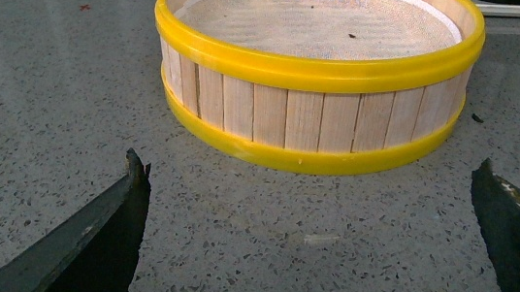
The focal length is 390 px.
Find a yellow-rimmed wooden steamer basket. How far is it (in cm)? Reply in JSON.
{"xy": [282, 112], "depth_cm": 19.3}
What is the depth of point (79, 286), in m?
0.07
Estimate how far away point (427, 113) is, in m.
0.21
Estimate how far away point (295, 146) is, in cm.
20.3
